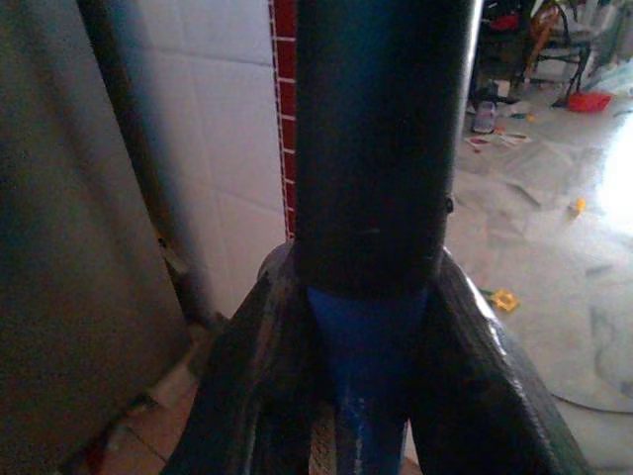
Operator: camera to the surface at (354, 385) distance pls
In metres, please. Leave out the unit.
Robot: 0.071
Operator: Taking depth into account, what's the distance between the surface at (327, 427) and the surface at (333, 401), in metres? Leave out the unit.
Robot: 0.007
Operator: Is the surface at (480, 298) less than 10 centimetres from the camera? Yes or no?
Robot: yes
